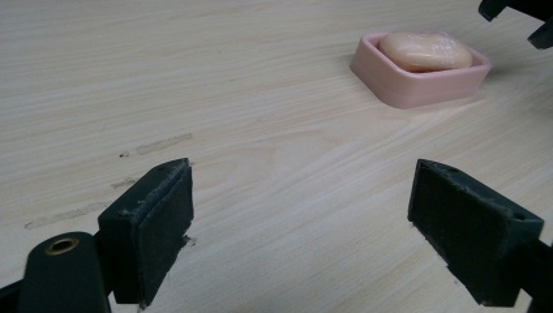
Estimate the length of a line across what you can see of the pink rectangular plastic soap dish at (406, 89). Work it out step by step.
Physical size ~ 13.1 cm
Edges: (351, 63), (478, 86)
Apparent size = sqrt((478 - 351)**2 + (86 - 63)**2) = 129 px
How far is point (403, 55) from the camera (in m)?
0.26
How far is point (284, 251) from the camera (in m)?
0.16
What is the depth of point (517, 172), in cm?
23.0
